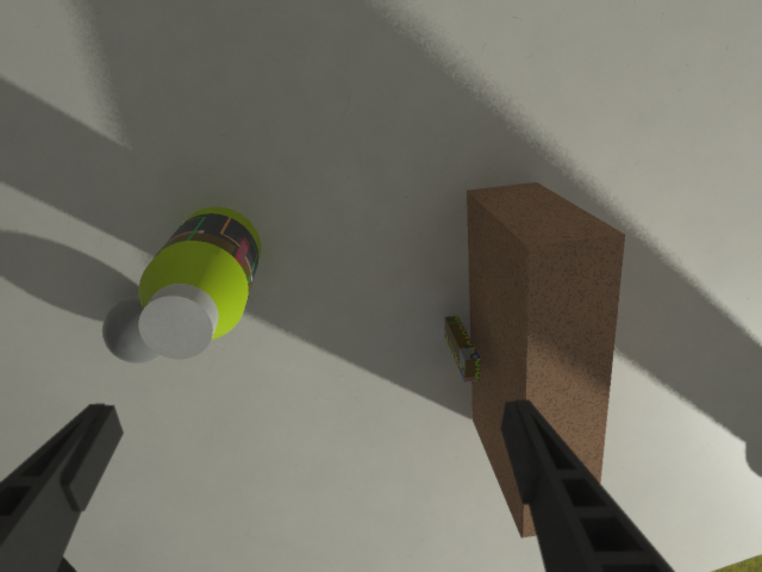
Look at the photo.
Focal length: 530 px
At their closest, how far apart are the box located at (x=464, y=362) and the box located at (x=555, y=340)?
~0.8 centimeters
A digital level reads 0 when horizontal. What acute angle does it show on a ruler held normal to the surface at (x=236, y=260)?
~1°
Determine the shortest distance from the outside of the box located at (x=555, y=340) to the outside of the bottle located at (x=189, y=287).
~12.7 centimeters
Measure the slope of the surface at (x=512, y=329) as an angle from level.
~90°
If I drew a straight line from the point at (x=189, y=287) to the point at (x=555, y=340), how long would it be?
~16.5 centimeters
